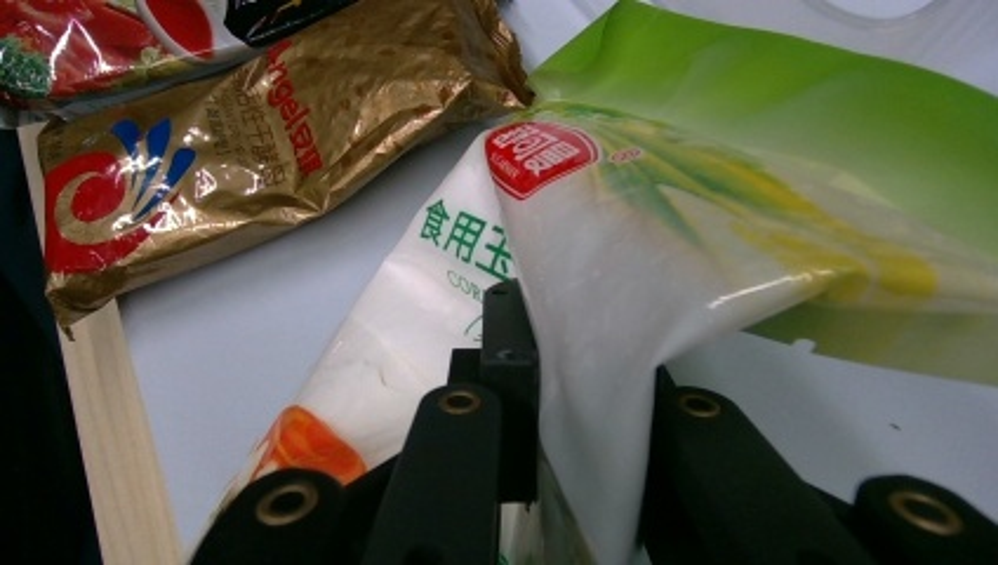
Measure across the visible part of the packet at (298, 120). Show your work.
True size ~ 16.8 cm
Opposite edges: (47, 230), (507, 30)
Size in pixels = sqrt((507 - 47)**2 + (230 - 30)**2) = 502 px
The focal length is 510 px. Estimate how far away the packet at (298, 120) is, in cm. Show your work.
Distance = focal length * true size / size in pixels = 510 * 16.8 / 502 = 17.1 cm
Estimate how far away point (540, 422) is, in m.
0.080
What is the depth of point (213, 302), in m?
0.186
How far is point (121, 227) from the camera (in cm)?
16.8
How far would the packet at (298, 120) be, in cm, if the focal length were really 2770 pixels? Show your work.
Distance = focal length * true size / size in pixels = 2770 * 16.8 / 502 = 92.7 cm
